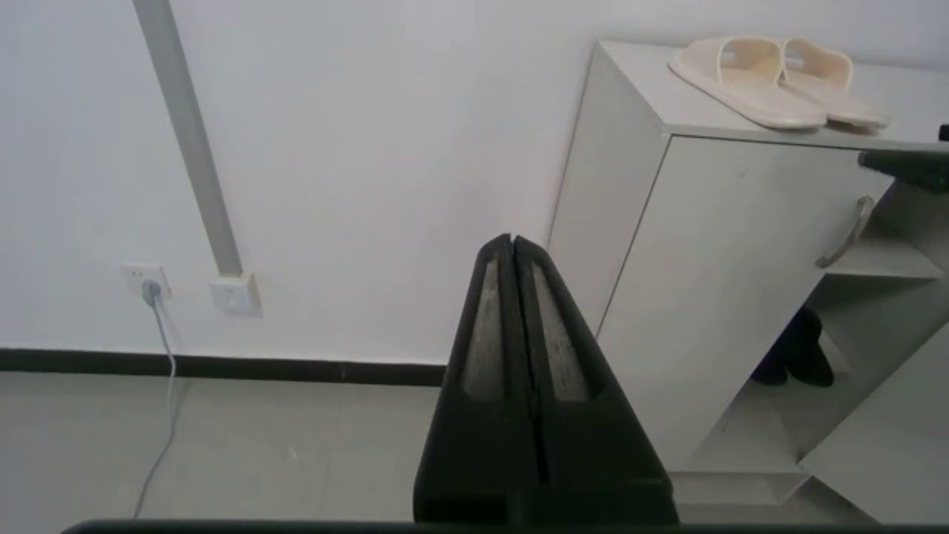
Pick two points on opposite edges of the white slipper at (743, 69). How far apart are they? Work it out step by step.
Actual size ≈ 16.0 cm
Edges: (697, 41), (825, 119)
Size in the image = sqrt((825 - 697)^2 + (119 - 41)^2) = 150 px
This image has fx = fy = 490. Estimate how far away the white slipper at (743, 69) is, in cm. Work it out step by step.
Distance = focal length * actual size / size in the image = 490 * 16.0 / 150 = 52.3 cm
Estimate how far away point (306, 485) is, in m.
0.920
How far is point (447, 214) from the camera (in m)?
0.832
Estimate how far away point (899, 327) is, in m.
0.717
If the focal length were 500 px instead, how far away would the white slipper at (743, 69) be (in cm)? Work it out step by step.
Distance = focal length * actual size / size in the image = 500 * 16.0 / 150 = 53.3 cm
